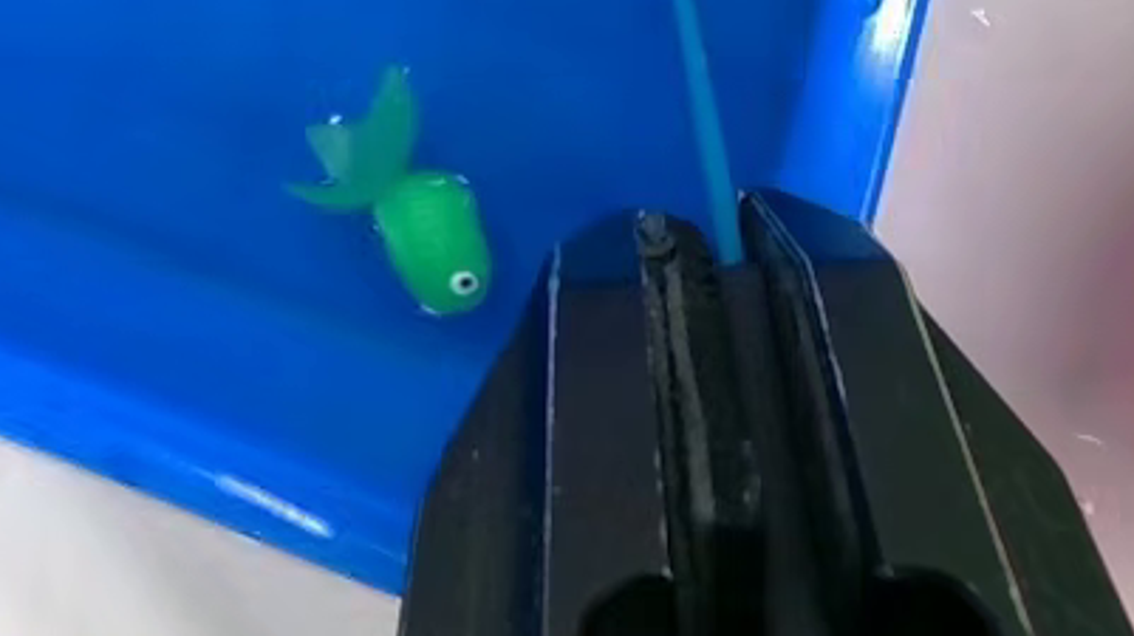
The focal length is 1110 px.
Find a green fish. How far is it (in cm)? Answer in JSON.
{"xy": [425, 213], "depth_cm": 16.1}
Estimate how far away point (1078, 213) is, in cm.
17.2
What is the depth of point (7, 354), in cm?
12.7
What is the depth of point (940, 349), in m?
0.07
